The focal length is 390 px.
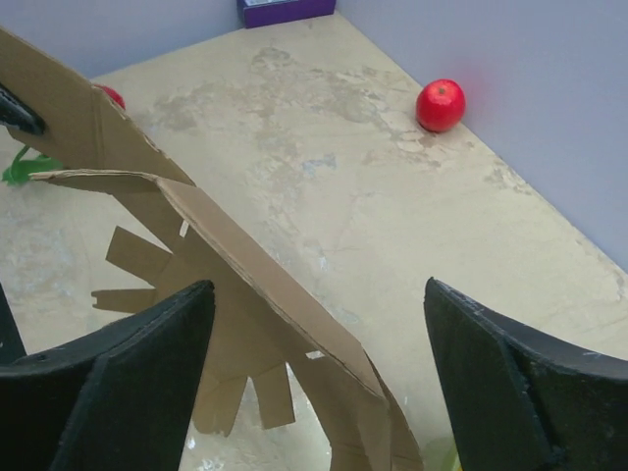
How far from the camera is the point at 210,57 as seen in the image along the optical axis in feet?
2.240

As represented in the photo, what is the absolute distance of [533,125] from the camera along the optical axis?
1.827ft

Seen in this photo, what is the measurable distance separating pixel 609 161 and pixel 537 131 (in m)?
0.102

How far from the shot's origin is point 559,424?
0.065 m

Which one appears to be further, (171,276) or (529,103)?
(529,103)

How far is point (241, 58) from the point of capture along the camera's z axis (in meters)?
0.688

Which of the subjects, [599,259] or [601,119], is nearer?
[601,119]

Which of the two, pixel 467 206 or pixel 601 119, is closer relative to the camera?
pixel 601 119

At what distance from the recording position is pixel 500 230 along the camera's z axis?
1.835ft

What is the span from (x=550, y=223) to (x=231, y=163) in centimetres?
48.7

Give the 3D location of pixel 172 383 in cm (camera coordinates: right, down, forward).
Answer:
(-4.2, 4.0, 10.8)

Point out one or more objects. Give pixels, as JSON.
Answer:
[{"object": "cardboard", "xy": [235, 249]}]

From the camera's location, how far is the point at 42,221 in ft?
1.655

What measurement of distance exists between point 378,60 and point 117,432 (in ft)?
2.482

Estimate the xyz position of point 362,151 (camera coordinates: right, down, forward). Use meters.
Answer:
(0.064, -0.142, 0.608)

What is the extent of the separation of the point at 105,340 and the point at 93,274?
1.493 ft

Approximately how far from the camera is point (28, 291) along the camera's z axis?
18.09 inches

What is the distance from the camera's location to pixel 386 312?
0.486 m
